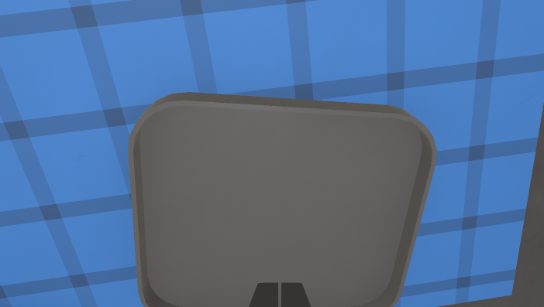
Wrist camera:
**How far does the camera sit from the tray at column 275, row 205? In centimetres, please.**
24.8 centimetres

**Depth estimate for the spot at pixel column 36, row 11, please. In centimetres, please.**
19.9 centimetres

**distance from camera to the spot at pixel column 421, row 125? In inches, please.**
8.5 inches

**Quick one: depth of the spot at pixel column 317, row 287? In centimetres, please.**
27.6 centimetres

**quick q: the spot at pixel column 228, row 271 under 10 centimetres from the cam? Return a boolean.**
False

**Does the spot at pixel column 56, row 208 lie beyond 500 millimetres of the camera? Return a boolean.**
False

